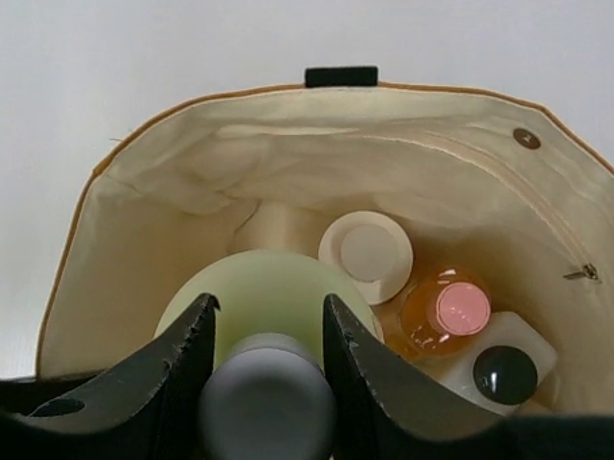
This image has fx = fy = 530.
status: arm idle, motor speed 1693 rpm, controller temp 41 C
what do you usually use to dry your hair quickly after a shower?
a hair dryer
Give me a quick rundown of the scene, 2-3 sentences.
The camera looks down into an open cream fabric bag with tan edging, sitting on a pale surface. Several containers with round tops are inside, in different colours. Black gripper fingers reach in from the bottom of the view.
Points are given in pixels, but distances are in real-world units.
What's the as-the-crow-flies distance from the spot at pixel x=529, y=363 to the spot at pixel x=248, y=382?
27.6 cm
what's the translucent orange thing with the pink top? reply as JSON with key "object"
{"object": "bottle"}
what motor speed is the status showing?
The motor speed is 1693 rpm.
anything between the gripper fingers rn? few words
a round, grey-topped object
